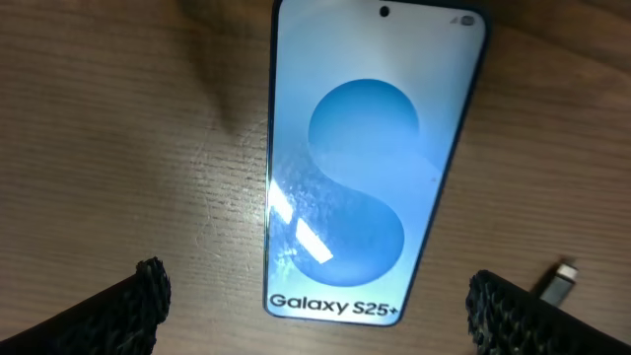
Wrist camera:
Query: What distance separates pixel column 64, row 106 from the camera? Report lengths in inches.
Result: About 5.1 in.
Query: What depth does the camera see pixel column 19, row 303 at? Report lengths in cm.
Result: About 18.2 cm.
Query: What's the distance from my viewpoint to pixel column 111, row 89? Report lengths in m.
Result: About 0.127 m.
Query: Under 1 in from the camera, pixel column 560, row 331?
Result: No.
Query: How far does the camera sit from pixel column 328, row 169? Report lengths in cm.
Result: About 13.3 cm.
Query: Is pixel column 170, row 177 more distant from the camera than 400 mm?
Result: No.
